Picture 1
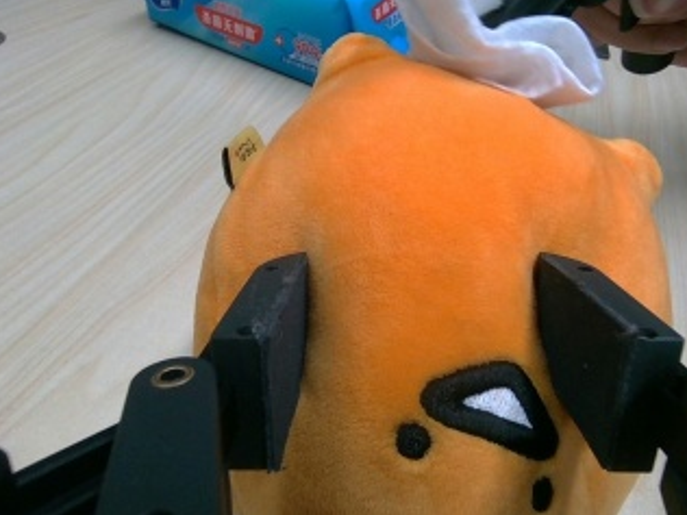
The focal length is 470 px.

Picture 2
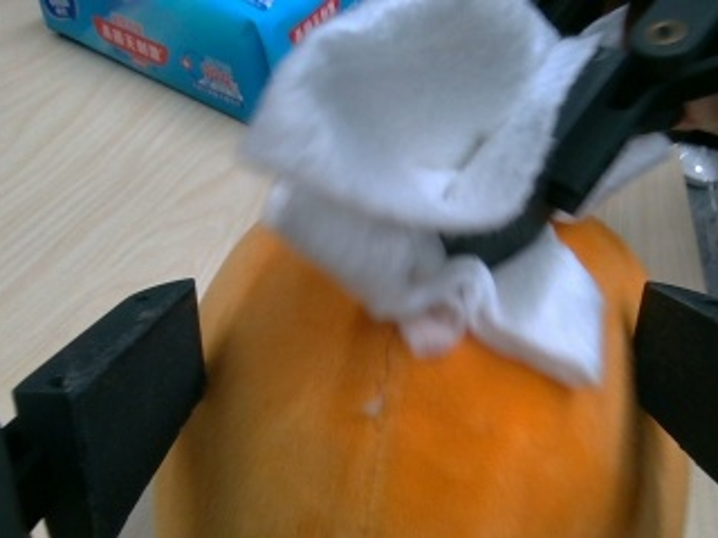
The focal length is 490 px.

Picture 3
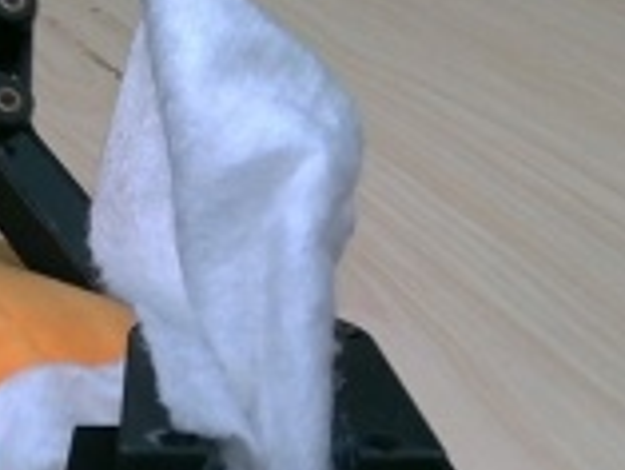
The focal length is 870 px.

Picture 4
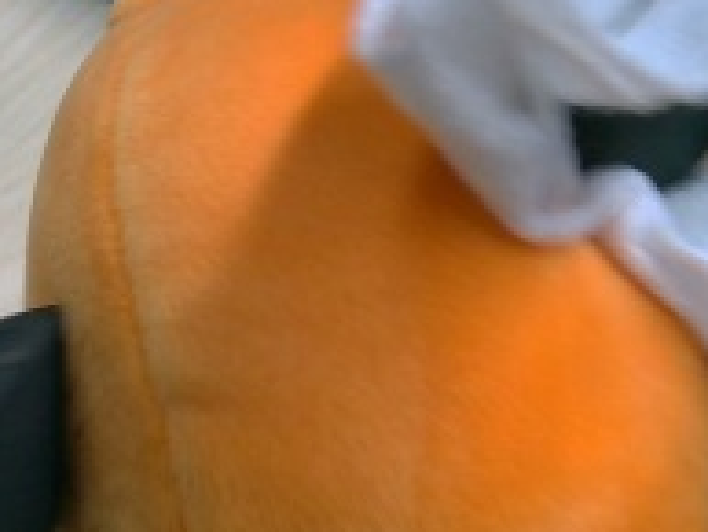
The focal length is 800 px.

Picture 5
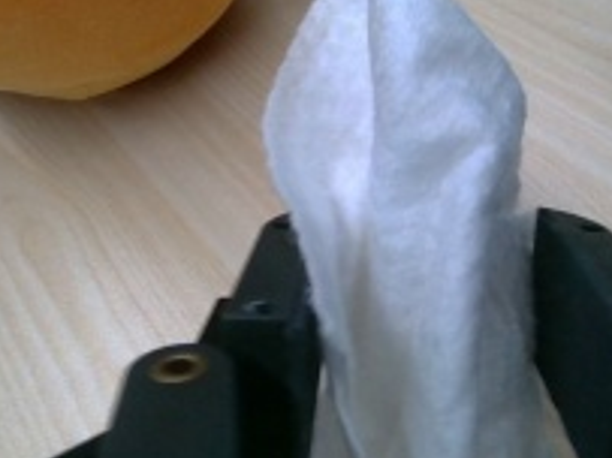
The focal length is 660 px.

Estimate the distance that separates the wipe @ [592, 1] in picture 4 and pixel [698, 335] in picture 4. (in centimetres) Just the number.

3.3

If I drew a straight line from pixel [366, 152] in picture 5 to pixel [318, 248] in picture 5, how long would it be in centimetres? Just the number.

1.3

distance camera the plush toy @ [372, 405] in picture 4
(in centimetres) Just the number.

6.9

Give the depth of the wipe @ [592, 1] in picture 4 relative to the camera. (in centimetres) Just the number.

6.8

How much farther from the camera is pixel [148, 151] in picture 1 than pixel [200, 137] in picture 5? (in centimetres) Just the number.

7.4

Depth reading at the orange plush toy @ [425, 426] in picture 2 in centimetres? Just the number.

7.9

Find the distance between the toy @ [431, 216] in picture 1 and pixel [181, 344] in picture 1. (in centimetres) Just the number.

12.8

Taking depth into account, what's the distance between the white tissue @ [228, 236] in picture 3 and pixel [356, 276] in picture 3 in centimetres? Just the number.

21.9

